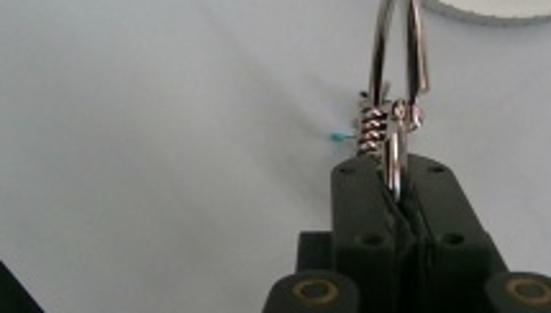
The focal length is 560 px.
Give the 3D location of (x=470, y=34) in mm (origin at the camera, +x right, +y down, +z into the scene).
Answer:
(94, -58, 260)

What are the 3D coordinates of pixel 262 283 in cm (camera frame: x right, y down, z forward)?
(-0.5, 6.2, 27.2)

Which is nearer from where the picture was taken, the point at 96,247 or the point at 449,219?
the point at 449,219

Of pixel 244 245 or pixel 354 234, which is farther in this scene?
pixel 244 245

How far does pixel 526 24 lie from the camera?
256 mm

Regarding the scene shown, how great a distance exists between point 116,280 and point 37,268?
0.128ft

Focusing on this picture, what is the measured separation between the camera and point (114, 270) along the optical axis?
280 millimetres

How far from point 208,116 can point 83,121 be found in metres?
0.060

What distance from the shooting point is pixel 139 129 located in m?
0.276

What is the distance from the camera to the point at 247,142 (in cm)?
27.1

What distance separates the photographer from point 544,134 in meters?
0.257

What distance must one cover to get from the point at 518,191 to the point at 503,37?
7.5 centimetres

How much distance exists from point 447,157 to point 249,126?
96 millimetres

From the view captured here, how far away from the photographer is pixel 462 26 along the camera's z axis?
0.260 meters

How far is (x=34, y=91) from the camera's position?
0.923 ft

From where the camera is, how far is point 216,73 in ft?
0.893

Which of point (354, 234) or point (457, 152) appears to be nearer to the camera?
point (354, 234)

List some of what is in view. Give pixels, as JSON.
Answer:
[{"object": "metal key ring", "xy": [395, 55]}]
